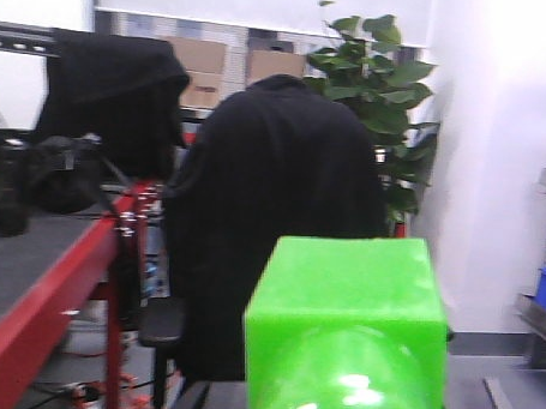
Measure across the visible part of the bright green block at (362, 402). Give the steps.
True size ≈ 2.9 cm
Endpoints: (247, 398), (442, 405)
Apparent size = √((442 - 247)² + (405 - 398)²) = 195 px
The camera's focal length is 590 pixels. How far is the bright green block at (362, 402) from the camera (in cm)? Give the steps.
Depth = focal length × true size / apparent size = 590 × 2.9 / 195 = 8.8 cm
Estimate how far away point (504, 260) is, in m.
2.540
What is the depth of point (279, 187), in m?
1.444
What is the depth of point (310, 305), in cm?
9.1
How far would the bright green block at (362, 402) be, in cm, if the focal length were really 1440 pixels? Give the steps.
Depth = focal length × true size / apparent size = 1440 × 2.9 / 195 = 21.4 cm
